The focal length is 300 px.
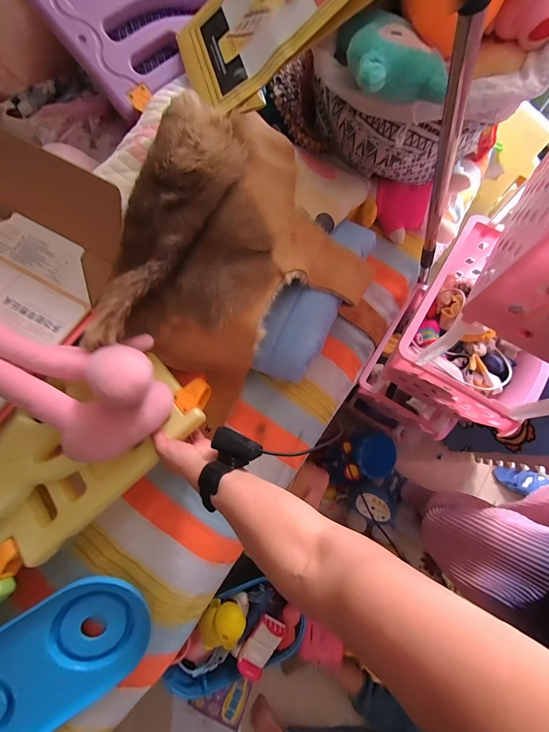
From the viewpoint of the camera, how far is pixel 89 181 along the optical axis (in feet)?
1.596

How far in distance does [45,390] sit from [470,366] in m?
0.731

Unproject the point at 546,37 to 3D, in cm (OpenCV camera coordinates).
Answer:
(38.7, -46.8, 42.7)

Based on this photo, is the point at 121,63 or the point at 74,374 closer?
the point at 74,374

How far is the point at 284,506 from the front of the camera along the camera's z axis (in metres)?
0.346

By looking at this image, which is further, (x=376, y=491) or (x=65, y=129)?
(x=376, y=491)

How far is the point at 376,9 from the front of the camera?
17.13 inches

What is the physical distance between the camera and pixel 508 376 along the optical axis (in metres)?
0.562

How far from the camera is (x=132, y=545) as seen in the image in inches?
22.22

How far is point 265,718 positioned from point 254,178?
1422mm

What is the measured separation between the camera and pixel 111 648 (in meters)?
0.504

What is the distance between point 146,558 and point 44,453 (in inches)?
10.64

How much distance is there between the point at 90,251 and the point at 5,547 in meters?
0.509

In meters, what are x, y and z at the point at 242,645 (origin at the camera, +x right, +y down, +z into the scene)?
(-0.083, 0.720, 0.771)

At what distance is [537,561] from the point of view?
51.2 cm

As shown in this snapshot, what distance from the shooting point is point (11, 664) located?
480mm

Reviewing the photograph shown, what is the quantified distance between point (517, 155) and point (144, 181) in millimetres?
1034

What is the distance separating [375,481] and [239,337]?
32.95 inches

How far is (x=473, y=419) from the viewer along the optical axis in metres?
0.573

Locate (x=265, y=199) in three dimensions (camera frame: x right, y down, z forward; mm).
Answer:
(-15, -283, 508)

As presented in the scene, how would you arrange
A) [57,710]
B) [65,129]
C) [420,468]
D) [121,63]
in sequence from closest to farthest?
[57,710], [121,63], [65,129], [420,468]

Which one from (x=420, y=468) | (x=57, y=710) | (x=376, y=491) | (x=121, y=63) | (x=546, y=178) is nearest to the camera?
(x=546, y=178)
